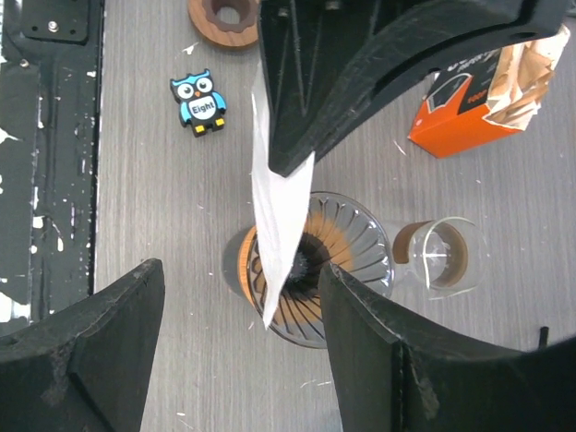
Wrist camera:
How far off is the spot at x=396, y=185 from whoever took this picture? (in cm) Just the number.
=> 53.4
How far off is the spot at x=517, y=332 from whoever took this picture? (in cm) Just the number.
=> 56.3
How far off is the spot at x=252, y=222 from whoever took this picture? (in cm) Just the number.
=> 47.5
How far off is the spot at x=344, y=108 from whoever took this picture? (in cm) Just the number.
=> 16.3
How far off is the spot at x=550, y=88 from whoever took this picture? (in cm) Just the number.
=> 61.8
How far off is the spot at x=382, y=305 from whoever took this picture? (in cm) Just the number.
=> 10.3
